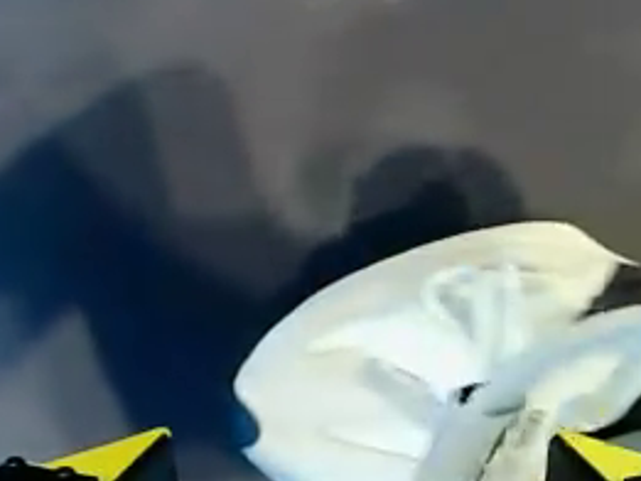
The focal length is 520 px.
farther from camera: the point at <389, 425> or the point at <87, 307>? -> the point at <87, 307>
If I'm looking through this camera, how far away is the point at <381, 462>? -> approximately 15.0 centimetres
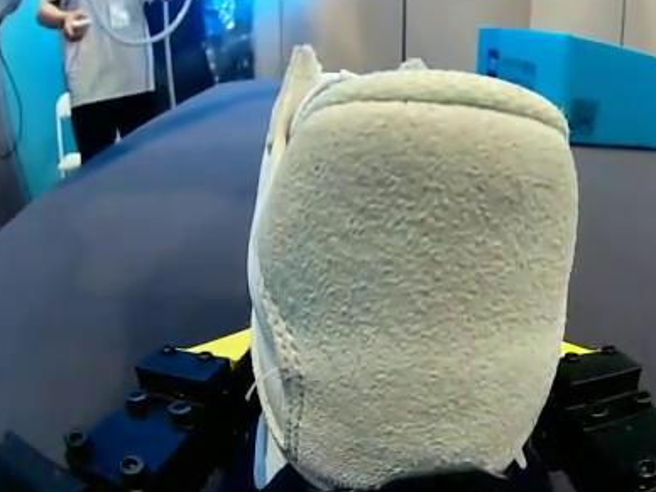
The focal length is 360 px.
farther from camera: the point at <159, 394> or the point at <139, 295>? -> the point at <139, 295>
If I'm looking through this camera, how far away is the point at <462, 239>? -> approximately 5.4 centimetres
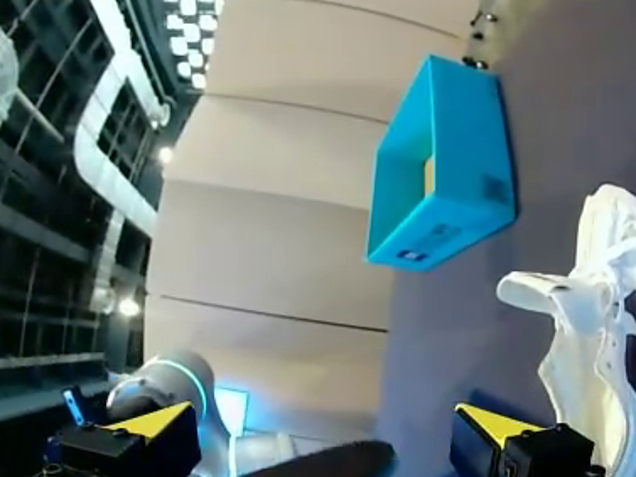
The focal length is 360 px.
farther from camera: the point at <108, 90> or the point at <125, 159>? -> the point at <125, 159>
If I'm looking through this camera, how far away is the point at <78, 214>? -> approximately 529.9 centimetres
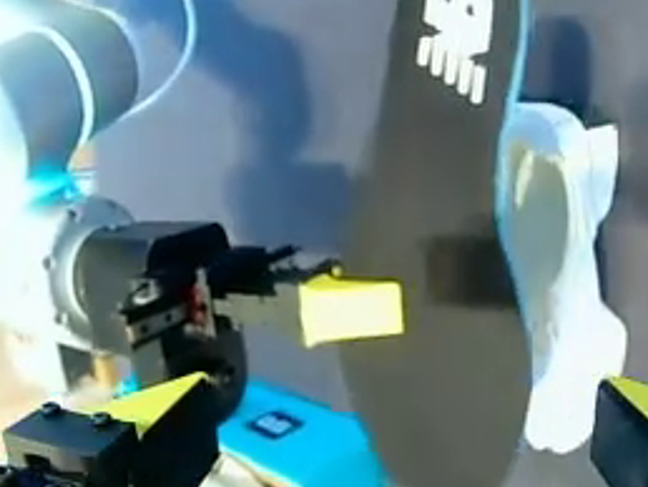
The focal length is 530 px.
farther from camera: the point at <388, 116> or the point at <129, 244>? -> the point at <129, 244>
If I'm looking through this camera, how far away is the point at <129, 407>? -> approximately 9.5 centimetres
